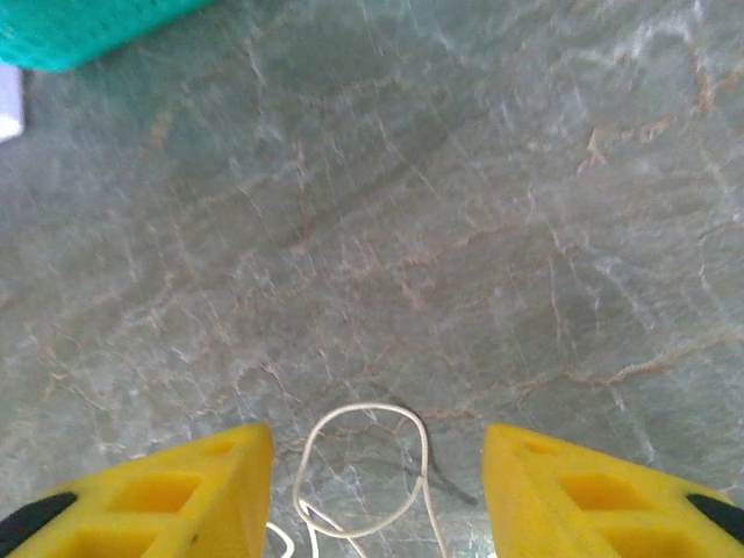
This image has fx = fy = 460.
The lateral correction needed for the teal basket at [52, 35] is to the left.
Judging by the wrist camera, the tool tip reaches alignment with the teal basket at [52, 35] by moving up.
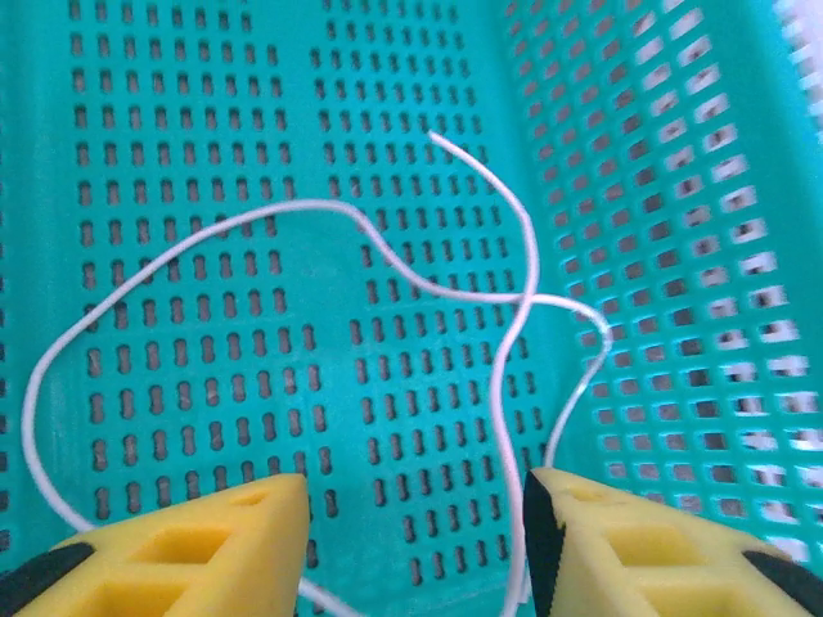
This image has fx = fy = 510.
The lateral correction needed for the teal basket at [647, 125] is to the right.
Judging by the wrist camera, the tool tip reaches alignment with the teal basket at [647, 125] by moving up.
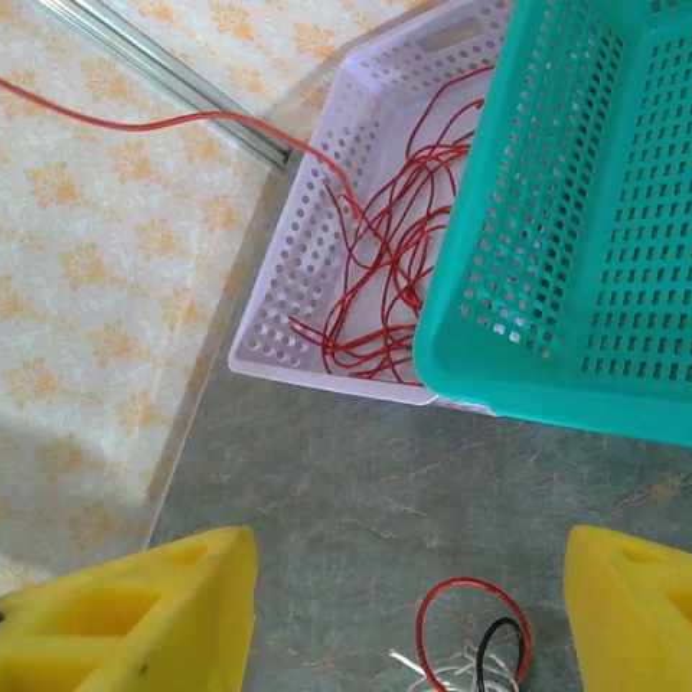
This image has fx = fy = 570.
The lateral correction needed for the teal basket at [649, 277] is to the right.
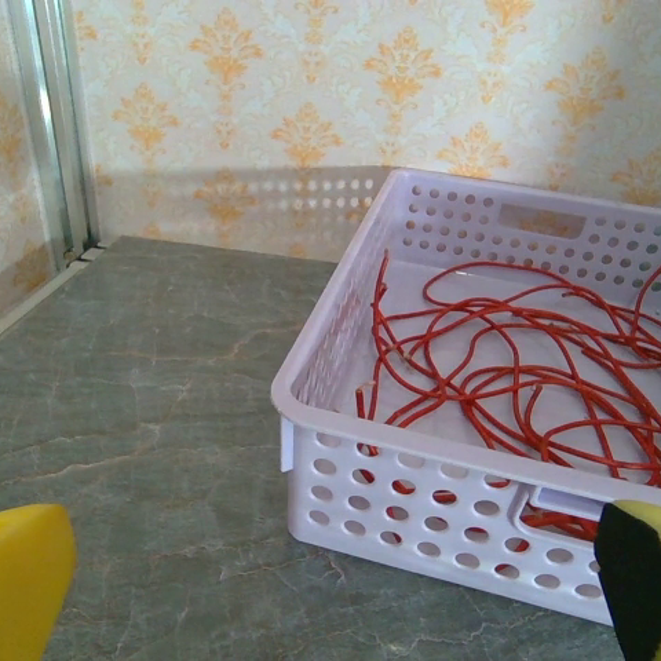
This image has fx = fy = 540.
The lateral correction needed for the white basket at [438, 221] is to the right.
